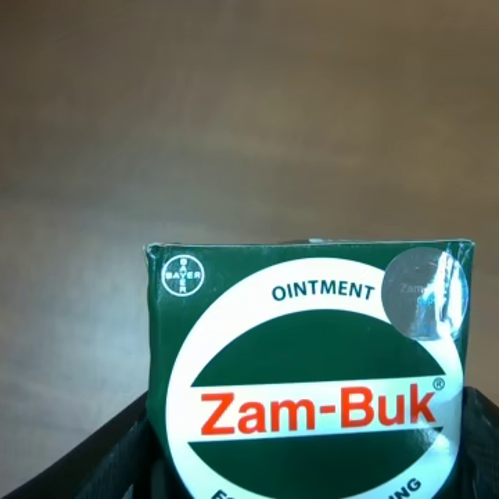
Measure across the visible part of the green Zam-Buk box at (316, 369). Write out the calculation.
Real size ≈ 5.8 cm
Edge pixels: (150, 371), (463, 368)
Apparent size = √((463 - 150)² + (371 - 368)²) = 313 px
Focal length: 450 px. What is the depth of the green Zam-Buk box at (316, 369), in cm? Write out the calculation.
Depth = focal length × real size / apparent size = 450 × 5.8 / 313 = 8.3 cm
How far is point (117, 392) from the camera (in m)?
0.247
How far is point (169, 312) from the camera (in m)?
0.080
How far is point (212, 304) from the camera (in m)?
0.081
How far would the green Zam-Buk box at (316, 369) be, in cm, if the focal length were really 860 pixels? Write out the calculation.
Depth = focal length × real size / apparent size = 860 × 5.8 / 313 = 15.9 cm
